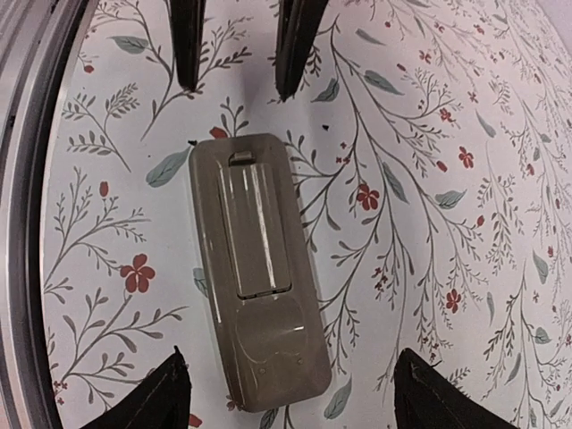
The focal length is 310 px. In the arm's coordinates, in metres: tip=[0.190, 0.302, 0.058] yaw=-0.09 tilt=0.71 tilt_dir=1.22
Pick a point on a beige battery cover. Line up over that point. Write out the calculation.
Beige battery cover: pixel (269, 328)
Going straight down, the gripper lands at: (277, 351)
Error right in the image ≈ -0.004 m
Error up in the image ≈ 0.011 m
Image right, in the arm's axes = (cos(yaw), sin(yaw)) = (cos(-0.09), sin(-0.09)) = (0.996, -0.090)
Image up, in the arm's axes = (-sin(yaw), cos(yaw)) = (0.090, 0.996)
Move = error right * image right + error up * image up = -0.004 * (0.996, -0.090) + 0.011 * (0.090, 0.996) = (-0.003, 0.011) m
Goal = tip + move = (0.190, 0.302) + (-0.003, 0.011) = (0.187, 0.313) m
Distance to move = sqrt((-0.003)^2 + 0.011^2) = 0.011 m
Lined up before the move (within 0.02 m)? 0.011 < 0.02, so yes
